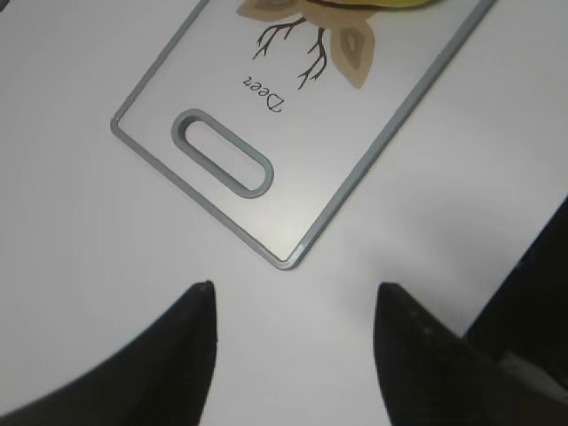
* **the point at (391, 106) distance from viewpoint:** 356mm
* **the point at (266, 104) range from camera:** 383mm
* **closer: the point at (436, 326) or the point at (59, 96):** the point at (436, 326)
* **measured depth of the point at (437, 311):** 331mm
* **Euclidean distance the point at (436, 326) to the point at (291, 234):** 269mm
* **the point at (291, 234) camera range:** 361mm
